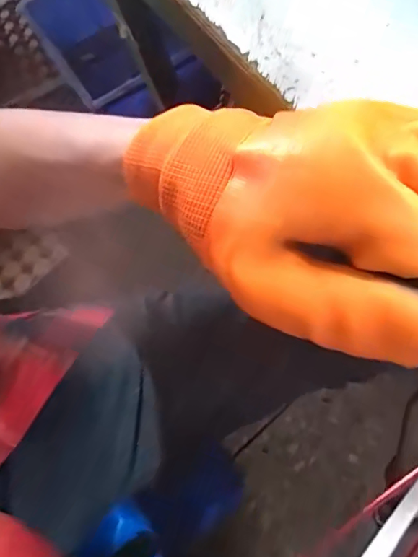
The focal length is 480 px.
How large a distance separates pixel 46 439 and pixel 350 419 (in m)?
0.610

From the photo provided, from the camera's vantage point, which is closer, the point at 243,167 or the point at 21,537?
the point at 243,167

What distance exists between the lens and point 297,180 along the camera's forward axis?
6.17 inches

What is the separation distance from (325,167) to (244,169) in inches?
1.35

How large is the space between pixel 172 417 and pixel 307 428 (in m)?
0.481

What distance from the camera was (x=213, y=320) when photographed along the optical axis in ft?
1.686

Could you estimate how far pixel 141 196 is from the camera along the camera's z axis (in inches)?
9.86

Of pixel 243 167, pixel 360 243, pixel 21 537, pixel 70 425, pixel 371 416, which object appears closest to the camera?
pixel 360 243

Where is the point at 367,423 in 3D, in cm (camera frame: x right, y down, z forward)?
(28.7, 25.1, 87.5)

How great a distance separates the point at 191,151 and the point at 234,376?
34.2 cm

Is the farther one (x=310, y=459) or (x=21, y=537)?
(x=310, y=459)

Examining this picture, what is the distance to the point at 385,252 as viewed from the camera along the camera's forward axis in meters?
0.147

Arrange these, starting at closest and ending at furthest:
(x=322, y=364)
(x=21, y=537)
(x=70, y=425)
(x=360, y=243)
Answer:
(x=360, y=243) → (x=21, y=537) → (x=70, y=425) → (x=322, y=364)

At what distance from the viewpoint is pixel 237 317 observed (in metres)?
0.512

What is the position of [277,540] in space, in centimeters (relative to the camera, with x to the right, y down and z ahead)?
(12.7, 43.3, 89.9)

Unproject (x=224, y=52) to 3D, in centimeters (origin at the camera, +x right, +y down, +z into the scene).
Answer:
(0.9, -14.8, 29.3)

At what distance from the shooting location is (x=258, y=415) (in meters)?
0.510

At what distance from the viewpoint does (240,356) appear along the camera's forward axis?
510mm

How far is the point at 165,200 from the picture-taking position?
0.212m

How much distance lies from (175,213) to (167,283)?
0.313 m

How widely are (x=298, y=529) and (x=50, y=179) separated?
31.71 inches

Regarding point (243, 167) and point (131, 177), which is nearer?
point (243, 167)

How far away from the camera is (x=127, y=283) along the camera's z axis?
1.711ft
